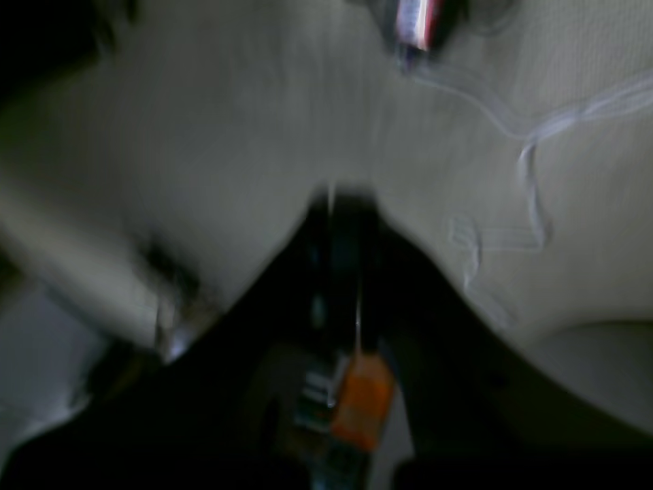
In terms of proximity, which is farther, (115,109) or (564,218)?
(115,109)

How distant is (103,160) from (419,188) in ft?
4.091

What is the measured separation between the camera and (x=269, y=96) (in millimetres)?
872

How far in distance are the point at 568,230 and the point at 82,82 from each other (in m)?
1.381

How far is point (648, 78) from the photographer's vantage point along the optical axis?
0.514 meters

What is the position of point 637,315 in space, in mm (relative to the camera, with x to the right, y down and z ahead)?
(780, 177, 878)

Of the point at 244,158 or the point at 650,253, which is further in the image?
the point at 244,158

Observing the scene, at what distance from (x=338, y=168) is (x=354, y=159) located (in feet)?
0.200

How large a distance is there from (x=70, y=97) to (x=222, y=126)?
23.76 inches

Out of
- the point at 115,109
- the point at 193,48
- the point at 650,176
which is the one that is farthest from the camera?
the point at 115,109

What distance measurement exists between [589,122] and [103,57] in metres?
1.149

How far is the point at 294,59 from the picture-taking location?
0.765 metres

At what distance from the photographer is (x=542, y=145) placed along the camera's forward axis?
66.6 cm

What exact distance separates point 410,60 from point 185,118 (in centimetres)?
68.6

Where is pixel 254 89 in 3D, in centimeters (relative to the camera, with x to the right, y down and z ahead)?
(-16.6, -36.0, 87.5)

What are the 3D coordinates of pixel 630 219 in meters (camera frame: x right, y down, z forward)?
(0.601, -0.050, 0.694)

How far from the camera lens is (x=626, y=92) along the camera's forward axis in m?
0.540

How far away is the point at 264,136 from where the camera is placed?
38.67 inches

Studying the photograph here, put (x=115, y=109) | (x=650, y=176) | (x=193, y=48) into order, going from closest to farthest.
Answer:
1. (x=650, y=176)
2. (x=193, y=48)
3. (x=115, y=109)

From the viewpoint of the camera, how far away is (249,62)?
32.34 inches

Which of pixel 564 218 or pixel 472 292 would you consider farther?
pixel 472 292

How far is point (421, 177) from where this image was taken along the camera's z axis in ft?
2.798

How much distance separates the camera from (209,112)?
1.007m
